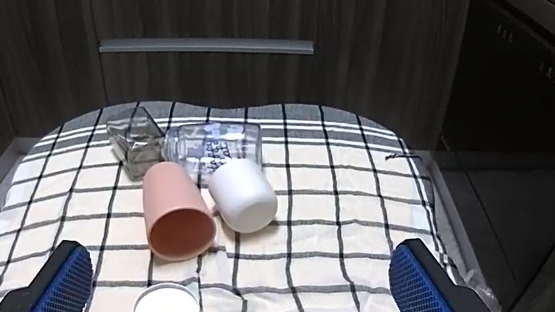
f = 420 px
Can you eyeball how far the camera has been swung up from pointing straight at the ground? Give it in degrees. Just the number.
54
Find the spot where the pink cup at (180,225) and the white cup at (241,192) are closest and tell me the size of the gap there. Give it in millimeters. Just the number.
16
